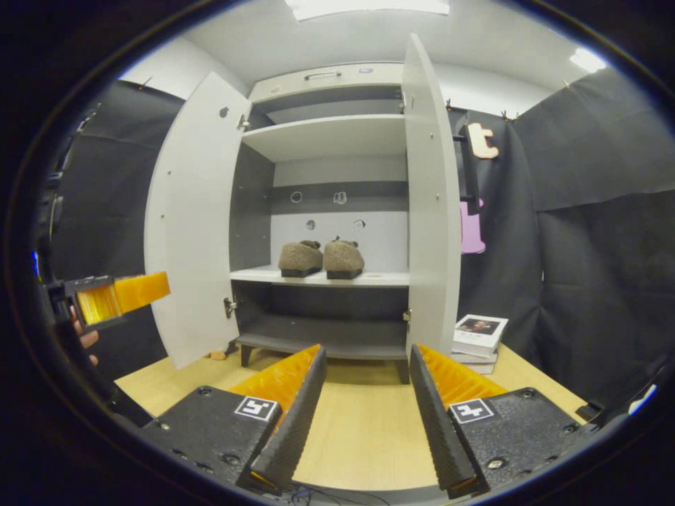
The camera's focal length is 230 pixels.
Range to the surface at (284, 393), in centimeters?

8.7 centimeters

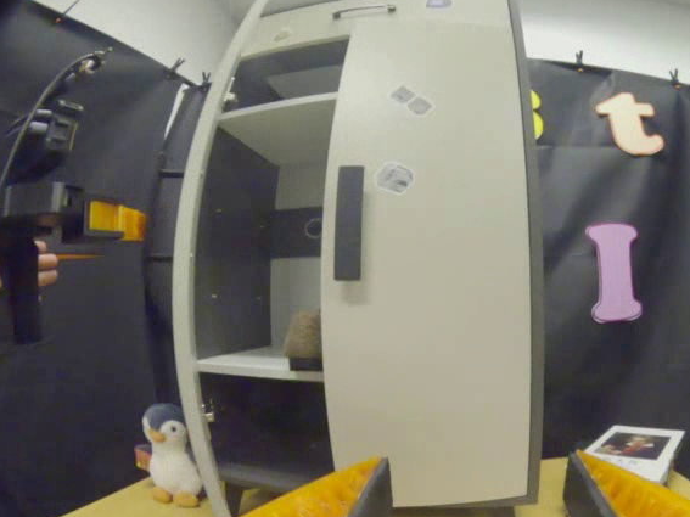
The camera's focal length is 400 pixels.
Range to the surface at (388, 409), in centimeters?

41.4 centimeters

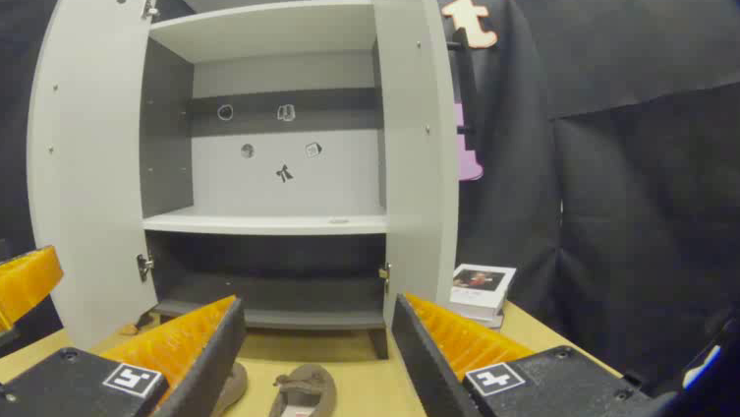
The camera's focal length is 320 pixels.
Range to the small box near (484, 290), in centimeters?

71.3 centimeters

